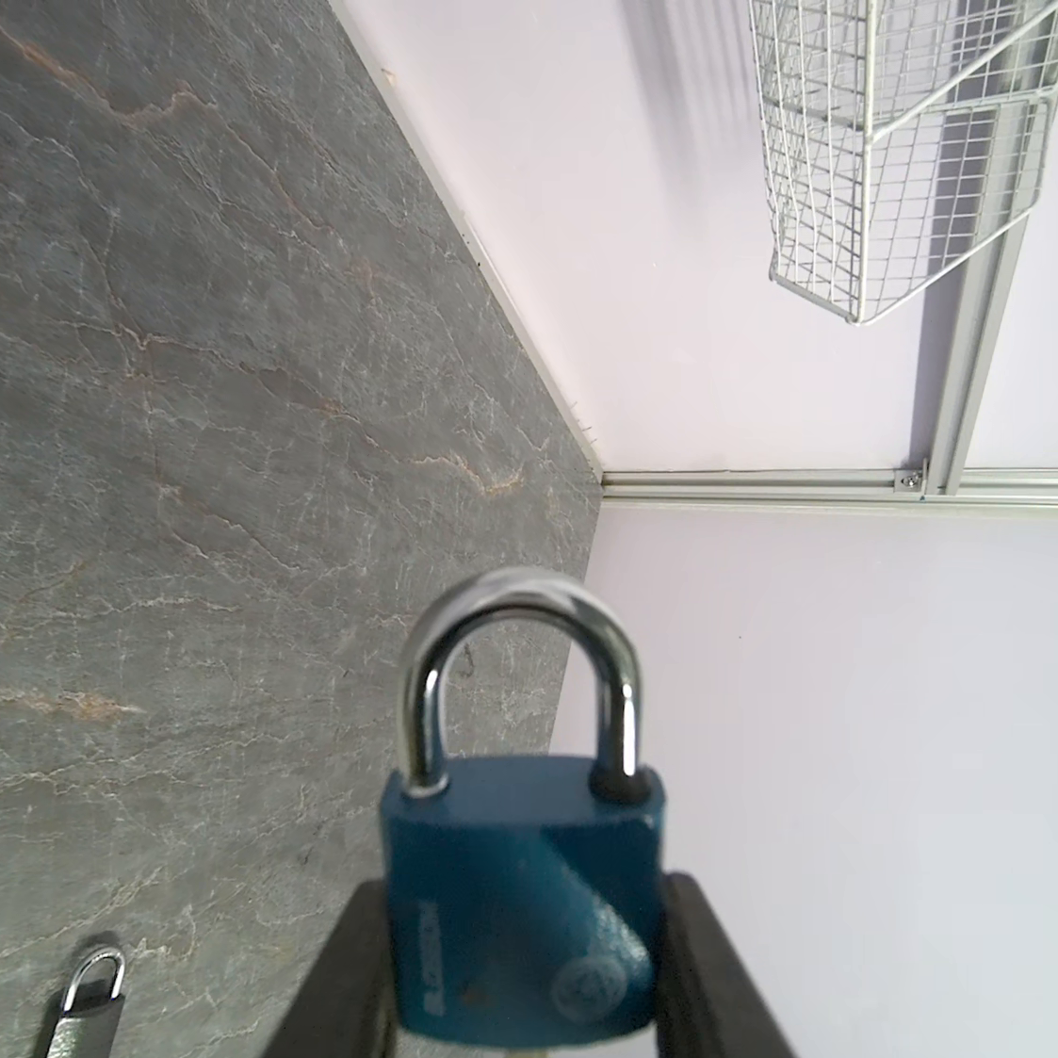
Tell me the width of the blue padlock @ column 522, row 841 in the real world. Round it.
0.04 metres
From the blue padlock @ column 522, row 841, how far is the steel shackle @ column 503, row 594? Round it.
0.03 metres
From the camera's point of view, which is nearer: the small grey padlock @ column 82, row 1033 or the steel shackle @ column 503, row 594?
The steel shackle
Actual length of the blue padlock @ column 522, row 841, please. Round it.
0.06 metres
